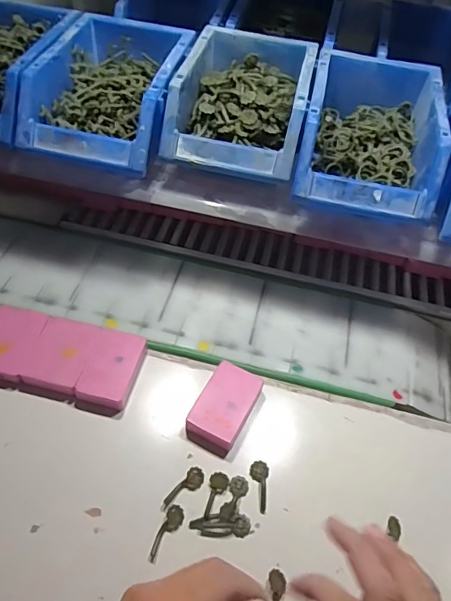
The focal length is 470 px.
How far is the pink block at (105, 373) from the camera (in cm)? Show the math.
Edges: (125, 333), (93, 412)
Actual size ≈ 7.9 cm
Size in pixels = √((125 − 93)² + (412 − 333)²) = 85 px
Depth = focal length × actual size / size in pixels = 470 × 7.9 / 85 = 43.7 cm
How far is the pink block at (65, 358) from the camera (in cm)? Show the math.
Edges: (73, 321), (42, 394)
Actual size ≈ 7.4 cm
Size in pixels = √((73 − 42)² + (394 − 321)²) = 79 px
Depth = focal length × actual size / size in pixels = 470 × 7.4 / 79 = 44.0 cm
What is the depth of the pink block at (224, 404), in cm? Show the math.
Edges: (243, 369), (201, 447)
Actual size ≈ 7.9 cm
Size in pixels = √((243 − 201)² + (447 − 369)²) = 89 px
Depth = focal length × actual size / size in pixels = 470 × 7.9 / 89 = 41.7 cm
